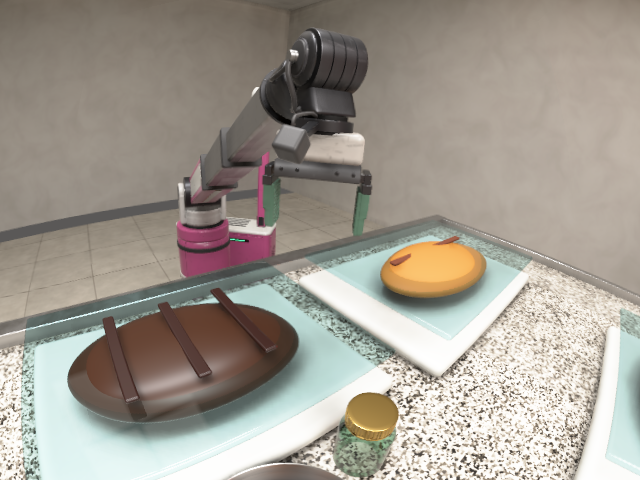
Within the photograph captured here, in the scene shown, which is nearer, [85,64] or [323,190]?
[85,64]

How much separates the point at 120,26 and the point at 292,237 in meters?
3.593

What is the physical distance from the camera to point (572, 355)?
509mm

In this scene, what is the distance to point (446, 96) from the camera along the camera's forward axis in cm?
294.0

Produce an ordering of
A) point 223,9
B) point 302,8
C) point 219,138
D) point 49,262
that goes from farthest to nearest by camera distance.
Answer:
point 302,8 > point 223,9 > point 49,262 > point 219,138

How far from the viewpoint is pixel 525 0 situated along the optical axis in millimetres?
1987

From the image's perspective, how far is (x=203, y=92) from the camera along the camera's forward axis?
412.6 centimetres

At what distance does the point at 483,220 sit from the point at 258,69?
12.897 ft

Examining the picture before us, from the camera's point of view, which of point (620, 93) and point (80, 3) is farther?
point (80, 3)

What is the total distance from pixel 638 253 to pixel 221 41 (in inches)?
218.78

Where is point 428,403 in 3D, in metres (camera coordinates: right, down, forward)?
(0.164, 0.247, 0.427)

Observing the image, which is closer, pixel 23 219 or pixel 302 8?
pixel 23 219

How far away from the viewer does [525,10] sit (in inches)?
79.86

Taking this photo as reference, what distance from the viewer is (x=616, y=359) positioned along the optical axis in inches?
17.20

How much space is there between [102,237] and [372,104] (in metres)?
3.478

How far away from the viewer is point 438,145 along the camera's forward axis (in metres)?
3.153

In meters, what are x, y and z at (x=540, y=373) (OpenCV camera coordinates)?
(0.413, 0.250, 0.471)

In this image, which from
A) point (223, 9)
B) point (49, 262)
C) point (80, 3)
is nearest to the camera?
point (49, 262)

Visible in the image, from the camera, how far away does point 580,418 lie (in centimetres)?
35.5

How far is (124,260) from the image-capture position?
8.262ft

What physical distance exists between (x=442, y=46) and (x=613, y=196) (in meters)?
2.226

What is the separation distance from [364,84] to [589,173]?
2779 mm

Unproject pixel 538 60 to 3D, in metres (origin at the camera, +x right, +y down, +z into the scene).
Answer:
(1.955, -1.606, 2.116)
